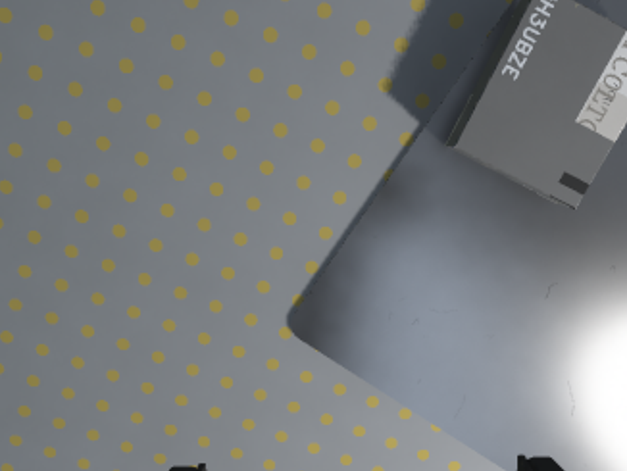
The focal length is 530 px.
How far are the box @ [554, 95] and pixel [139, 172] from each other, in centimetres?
22.2 centimeters

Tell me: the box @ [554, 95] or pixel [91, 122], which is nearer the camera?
The box @ [554, 95]

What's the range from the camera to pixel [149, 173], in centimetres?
30.9 centimeters

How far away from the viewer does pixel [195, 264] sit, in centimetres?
31.6 centimeters

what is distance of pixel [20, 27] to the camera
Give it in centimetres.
30.1 centimeters

